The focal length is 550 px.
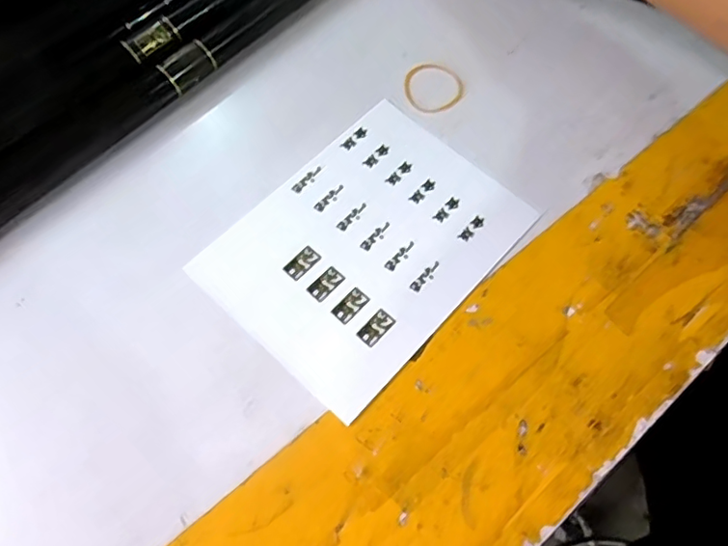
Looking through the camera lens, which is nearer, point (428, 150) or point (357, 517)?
point (357, 517)

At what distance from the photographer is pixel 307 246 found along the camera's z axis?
31.9 cm

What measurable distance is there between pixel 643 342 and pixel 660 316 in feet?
0.061

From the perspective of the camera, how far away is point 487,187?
1.080 feet

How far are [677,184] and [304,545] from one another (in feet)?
0.946

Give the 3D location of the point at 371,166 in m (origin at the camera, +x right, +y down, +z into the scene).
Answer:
(0.005, -0.066, 0.341)

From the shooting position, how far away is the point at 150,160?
347 millimetres

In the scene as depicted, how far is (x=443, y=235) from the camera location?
12.52 inches

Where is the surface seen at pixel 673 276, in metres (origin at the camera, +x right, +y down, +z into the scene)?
(0.173, 0.002, 0.298)

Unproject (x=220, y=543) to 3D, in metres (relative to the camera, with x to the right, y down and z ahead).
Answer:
(-0.065, 0.123, 0.258)

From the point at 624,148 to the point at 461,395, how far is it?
188 mm

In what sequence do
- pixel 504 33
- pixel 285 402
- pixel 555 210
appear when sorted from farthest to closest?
pixel 504 33 → pixel 555 210 → pixel 285 402

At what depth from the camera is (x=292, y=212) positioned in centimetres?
32.9

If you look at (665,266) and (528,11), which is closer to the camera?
(665,266)

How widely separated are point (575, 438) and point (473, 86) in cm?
22.7

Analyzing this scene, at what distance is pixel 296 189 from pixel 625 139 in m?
0.207

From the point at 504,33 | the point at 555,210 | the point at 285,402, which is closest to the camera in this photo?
the point at 285,402

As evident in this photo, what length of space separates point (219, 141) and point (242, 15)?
0.091 m

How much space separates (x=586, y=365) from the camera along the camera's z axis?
0.284 metres

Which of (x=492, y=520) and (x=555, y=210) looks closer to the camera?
(x=492, y=520)

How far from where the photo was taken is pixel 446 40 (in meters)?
0.376

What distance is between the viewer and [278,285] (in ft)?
1.021
